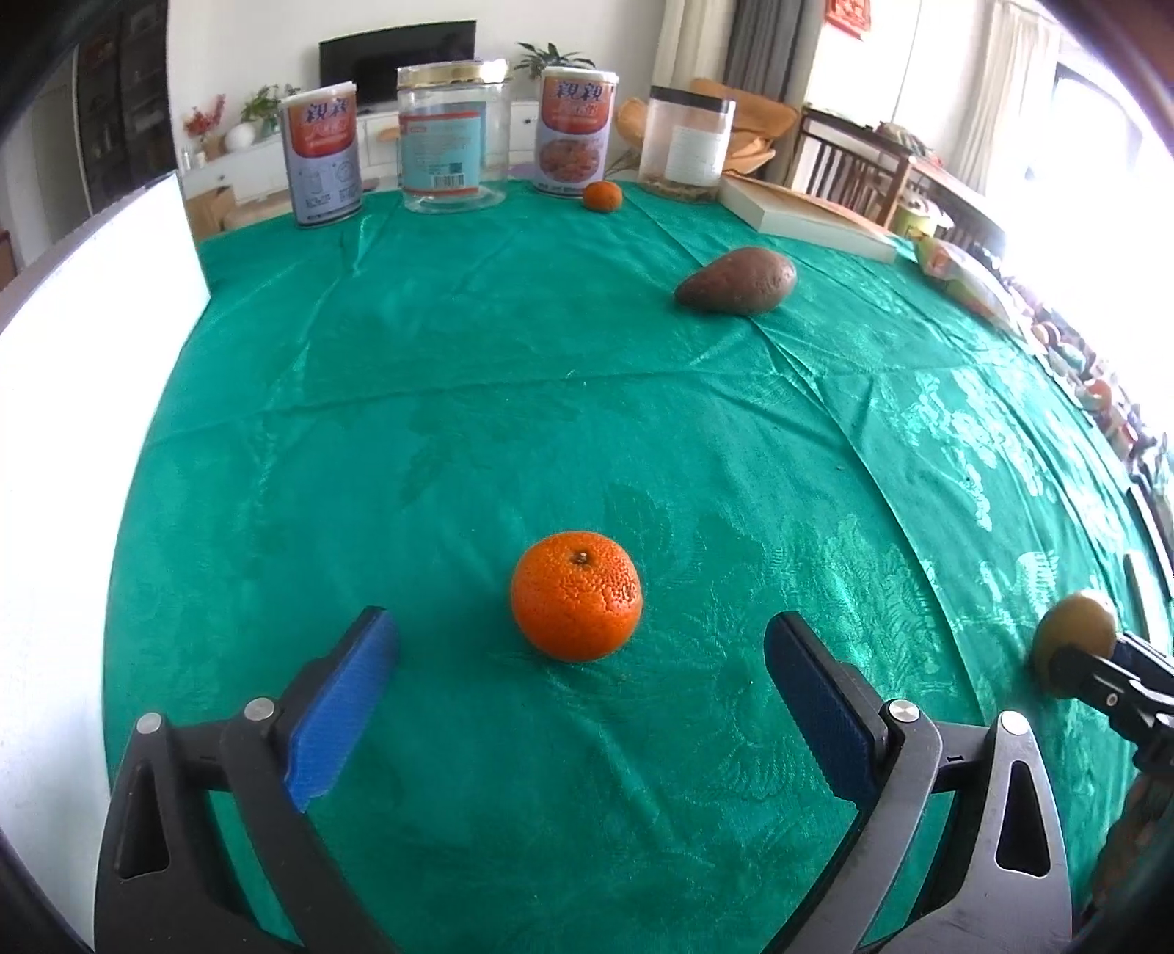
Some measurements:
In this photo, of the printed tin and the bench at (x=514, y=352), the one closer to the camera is the bench.
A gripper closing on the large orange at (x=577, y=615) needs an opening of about 3 cm.
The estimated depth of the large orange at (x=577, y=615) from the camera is 10 cm.
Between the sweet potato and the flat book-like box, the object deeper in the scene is the flat book-like box.
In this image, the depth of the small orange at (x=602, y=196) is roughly 30 cm.
